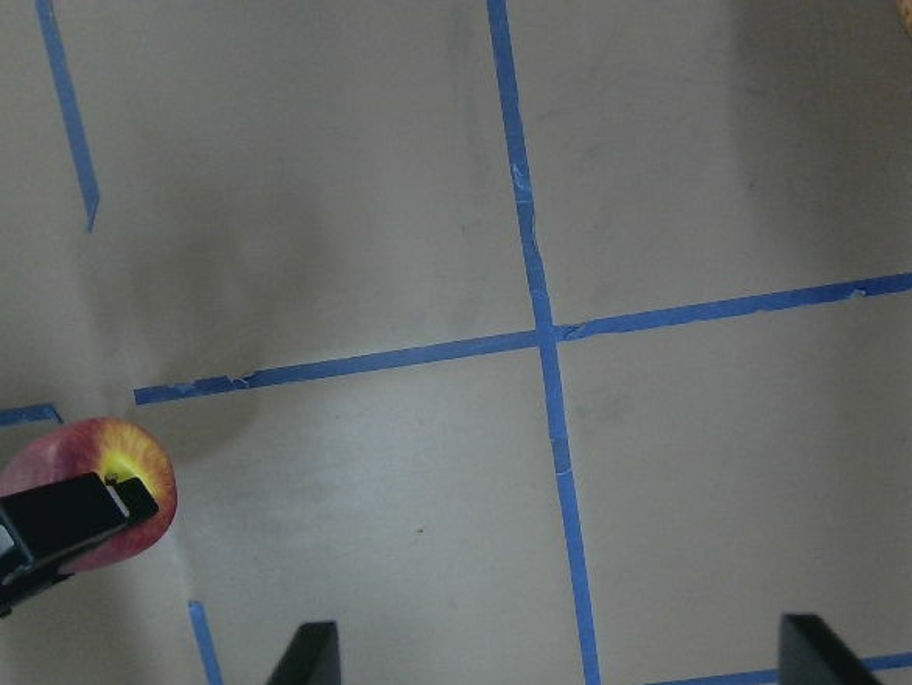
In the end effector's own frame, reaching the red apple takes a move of 8.4 inches to the left, 0.1 inches up and 8.2 inches forward.
